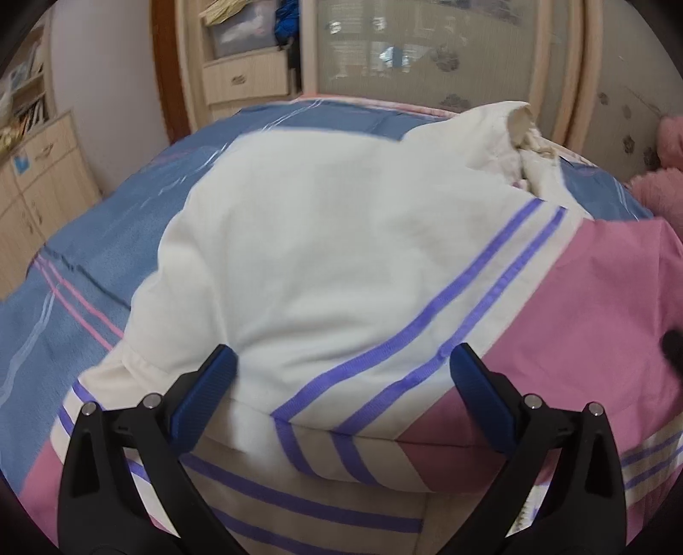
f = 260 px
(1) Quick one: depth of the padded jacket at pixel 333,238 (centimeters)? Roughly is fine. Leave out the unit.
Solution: 12
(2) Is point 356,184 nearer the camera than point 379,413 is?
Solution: No
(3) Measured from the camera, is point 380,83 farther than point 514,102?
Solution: Yes
